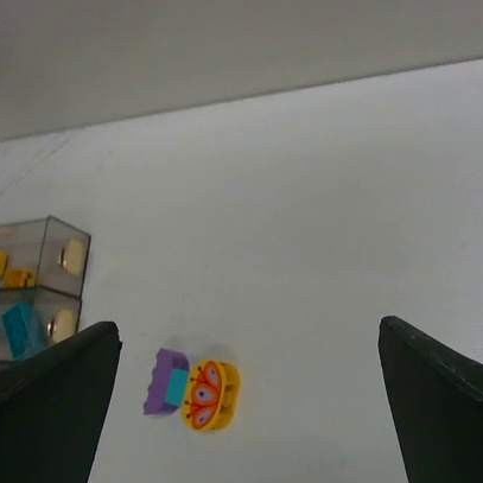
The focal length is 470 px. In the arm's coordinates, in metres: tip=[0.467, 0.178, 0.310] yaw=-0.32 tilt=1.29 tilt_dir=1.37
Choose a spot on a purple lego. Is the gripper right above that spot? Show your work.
Purple lego: pixel (171, 362)
Spot straight below the gripper: (386, 408)
Gap right in the image ≈ -0.188 m
Gap up in the image ≈ 0.047 m
Image right, in the arm's axes = (cos(yaw), sin(yaw)) = (cos(-0.32), sin(-0.32)) = (0.949, -0.315)
Image up, in the arm's axes = (-sin(yaw), cos(yaw)) = (0.315, 0.949)
Move = gap right · image right + gap up · image up = -0.188 · (0.949, -0.315) + 0.047 · (0.315, 0.949) = (-0.164, 0.104) m
Target = tip + move = (0.467, 0.178) + (-0.164, 0.104) = (0.303, 0.282) m
Distance to move = √((-0.164)² + 0.104²) = 0.194 m
Lined up (within 0.02 m)? 0.194 ≥ 0.02, so no
